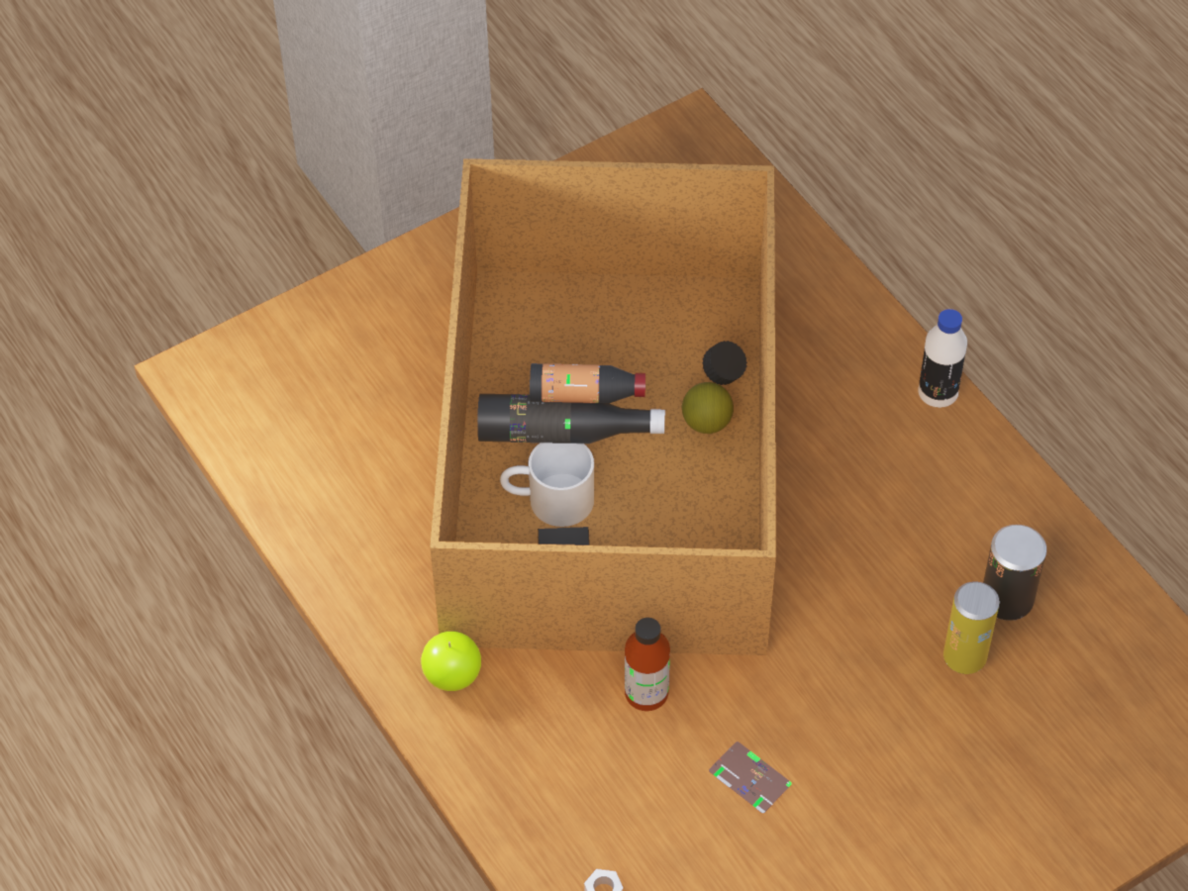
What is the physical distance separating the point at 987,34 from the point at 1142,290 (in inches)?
25.96

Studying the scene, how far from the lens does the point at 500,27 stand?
5011mm

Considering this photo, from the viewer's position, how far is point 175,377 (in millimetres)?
3479

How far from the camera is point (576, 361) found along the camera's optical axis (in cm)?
348.6

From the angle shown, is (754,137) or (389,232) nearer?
(389,232)

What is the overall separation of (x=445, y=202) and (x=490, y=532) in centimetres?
136.0

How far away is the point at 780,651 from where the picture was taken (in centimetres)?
323.0

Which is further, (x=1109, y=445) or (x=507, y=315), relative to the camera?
(x=1109, y=445)

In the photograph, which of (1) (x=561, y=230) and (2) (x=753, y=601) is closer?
(2) (x=753, y=601)

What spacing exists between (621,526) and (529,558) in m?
0.29

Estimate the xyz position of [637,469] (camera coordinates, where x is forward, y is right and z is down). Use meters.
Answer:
(3.385, 0.055, 0.031)

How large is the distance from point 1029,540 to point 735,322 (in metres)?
0.56

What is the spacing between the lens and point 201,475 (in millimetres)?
4414

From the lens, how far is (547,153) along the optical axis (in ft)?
15.83

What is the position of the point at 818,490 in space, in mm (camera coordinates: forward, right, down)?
(3368, 286, 57)

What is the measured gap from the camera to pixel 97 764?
4098 mm

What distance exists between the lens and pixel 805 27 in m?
5.01
